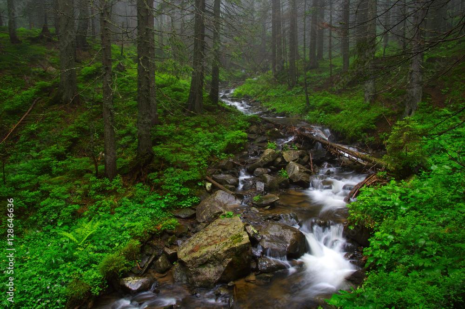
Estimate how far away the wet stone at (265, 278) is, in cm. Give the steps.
Edge pixels: (255, 276), (271, 278)
Physical size ≈ 34.4 cm
Size in the image = √((271 - 255)² + (278 - 276)²) = 16 px
Focal length ≈ 230 px
Distance = focal length · physical size / size in the image = 230 · 34.4 / 16 = 494.5 cm
